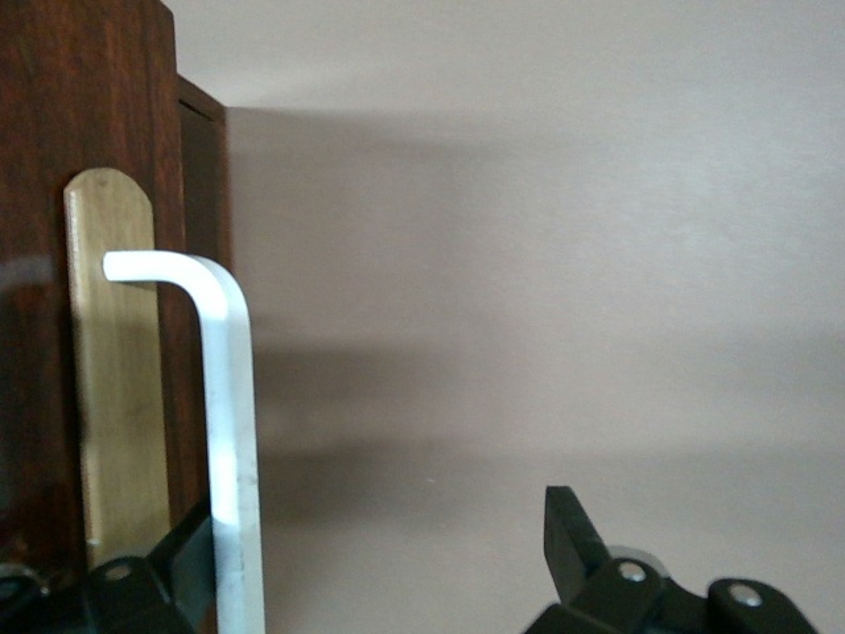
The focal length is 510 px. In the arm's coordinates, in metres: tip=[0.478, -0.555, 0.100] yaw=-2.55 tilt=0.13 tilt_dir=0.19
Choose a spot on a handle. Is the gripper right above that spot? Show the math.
Handle: pixel (215, 293)
Going straight down, the gripper lands at: (433, 432)
Offset right in the image ≈ -0.033 m
Offset up in the image ≈ 0.071 m
Image right, in the arm's axes = (cos(yaw), sin(yaw)) = (cos(-2.55), sin(-2.55)) = (-0.830, -0.558)
Image up, in the arm's axes = (-sin(yaw), cos(yaw)) = (0.558, -0.830)
Move = offset right × image right + offset up × image up = -0.033 × (-0.830, -0.558) + 0.071 × (0.558, -0.830) = (0.067, -0.041) m
Target = tip + move = (0.478, -0.555) + (0.067, -0.041) = (0.545, -0.596) m
Distance to move = √(0.067² + (-0.041)²) = 0.079 m
Lined up (within 0.02 m)? 0.079 ≥ 0.02, so no
